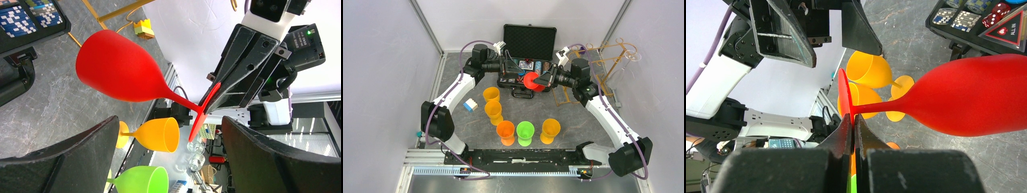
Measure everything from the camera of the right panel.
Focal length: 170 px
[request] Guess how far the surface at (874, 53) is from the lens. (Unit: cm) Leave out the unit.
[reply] 22.0
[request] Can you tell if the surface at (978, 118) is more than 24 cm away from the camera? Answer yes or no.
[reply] No
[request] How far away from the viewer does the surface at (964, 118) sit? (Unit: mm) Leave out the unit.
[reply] 140
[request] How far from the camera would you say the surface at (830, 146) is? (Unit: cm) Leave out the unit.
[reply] 8.0
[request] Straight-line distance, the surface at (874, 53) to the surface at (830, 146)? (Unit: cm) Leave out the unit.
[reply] 16.4
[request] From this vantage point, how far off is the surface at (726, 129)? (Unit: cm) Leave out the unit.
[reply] 39.2
